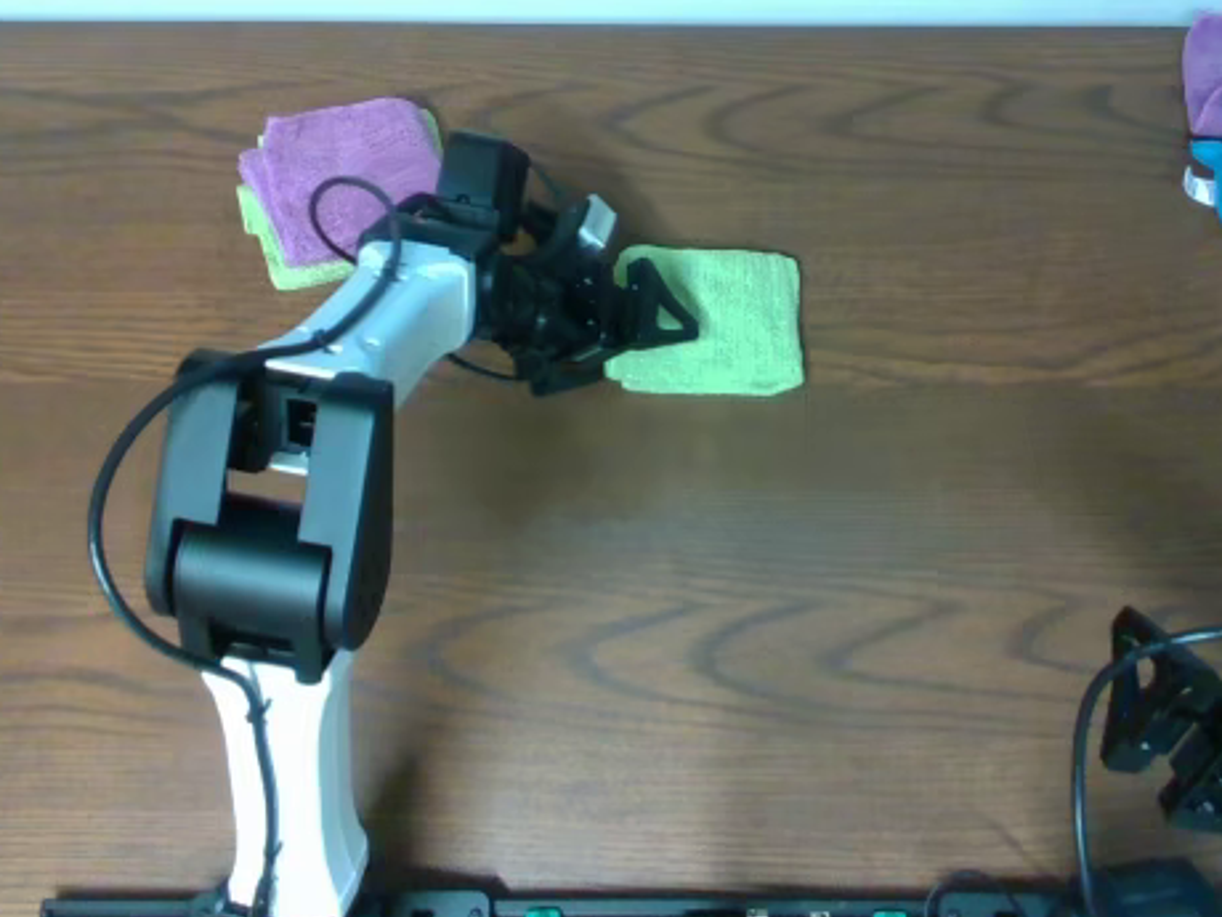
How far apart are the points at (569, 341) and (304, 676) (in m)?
0.364
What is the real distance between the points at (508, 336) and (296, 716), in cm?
33.2
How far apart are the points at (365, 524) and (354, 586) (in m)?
0.028
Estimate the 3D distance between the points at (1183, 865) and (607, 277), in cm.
52.0
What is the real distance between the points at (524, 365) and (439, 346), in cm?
21.7
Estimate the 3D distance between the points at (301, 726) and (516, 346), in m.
0.339
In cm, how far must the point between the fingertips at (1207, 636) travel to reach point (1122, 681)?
6.8
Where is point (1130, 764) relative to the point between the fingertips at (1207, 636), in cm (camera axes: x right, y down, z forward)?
-5.9, 4.9, -5.7
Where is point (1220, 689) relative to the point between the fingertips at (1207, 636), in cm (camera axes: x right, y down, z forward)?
-3.4, 0.9, -9.2
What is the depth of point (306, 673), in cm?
55.1
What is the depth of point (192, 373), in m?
0.530
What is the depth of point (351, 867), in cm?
68.1
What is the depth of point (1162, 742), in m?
0.533
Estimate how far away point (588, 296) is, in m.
0.853
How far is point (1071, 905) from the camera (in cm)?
70.8
